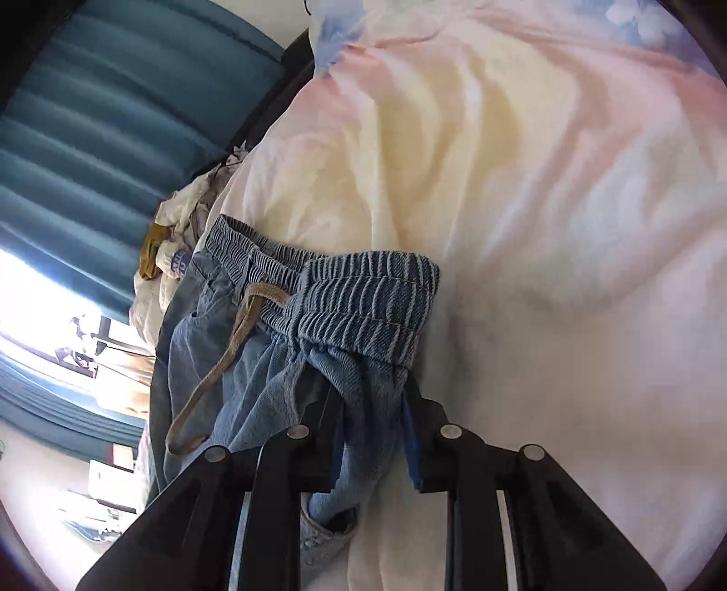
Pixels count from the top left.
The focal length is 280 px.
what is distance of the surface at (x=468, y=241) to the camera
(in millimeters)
It's 143 mm away.
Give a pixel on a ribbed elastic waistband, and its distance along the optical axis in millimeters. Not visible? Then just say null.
(x=368, y=296), 113 mm
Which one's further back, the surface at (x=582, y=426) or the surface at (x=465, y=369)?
The surface at (x=465, y=369) is the more distant one.
